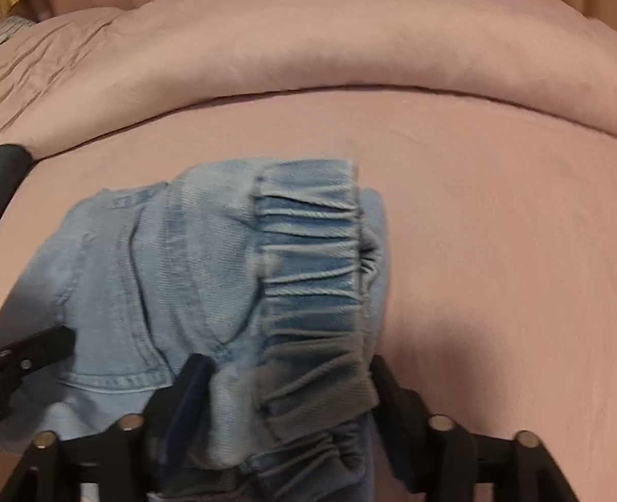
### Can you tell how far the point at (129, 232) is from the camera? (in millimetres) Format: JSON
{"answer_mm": 131}

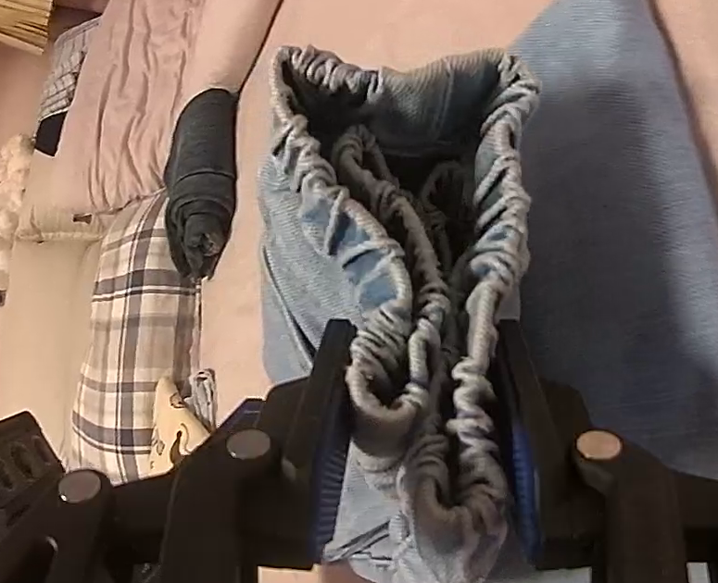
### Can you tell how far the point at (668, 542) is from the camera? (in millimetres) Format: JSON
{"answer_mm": 64}

